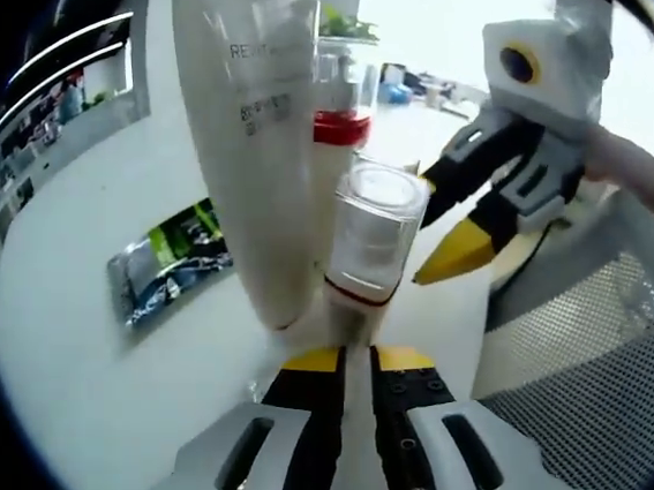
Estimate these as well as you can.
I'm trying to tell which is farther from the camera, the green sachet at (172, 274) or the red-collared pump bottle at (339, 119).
The green sachet is the more distant one.
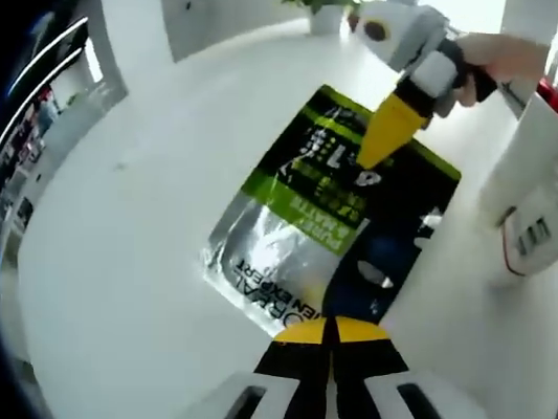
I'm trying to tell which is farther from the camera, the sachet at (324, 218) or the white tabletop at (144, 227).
The white tabletop is the more distant one.
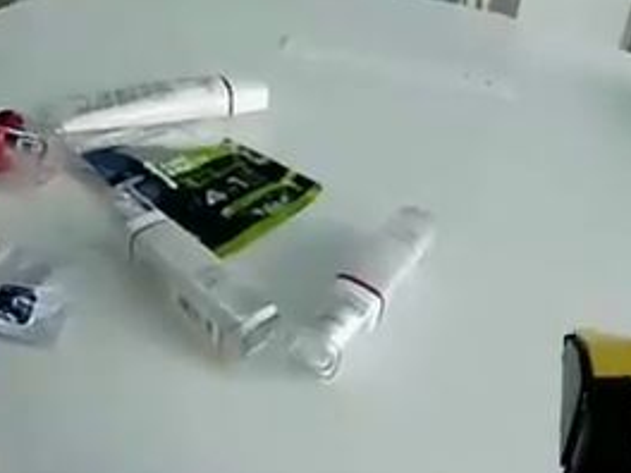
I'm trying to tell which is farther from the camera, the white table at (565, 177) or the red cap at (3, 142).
The white table is the more distant one.
